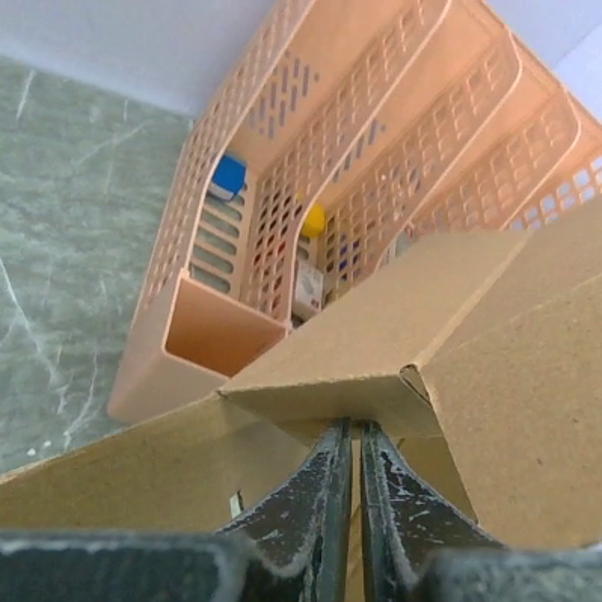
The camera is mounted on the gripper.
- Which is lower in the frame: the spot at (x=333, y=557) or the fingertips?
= the spot at (x=333, y=557)
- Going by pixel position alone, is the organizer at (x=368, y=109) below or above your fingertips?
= above
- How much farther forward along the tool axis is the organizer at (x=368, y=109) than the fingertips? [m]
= 0.367
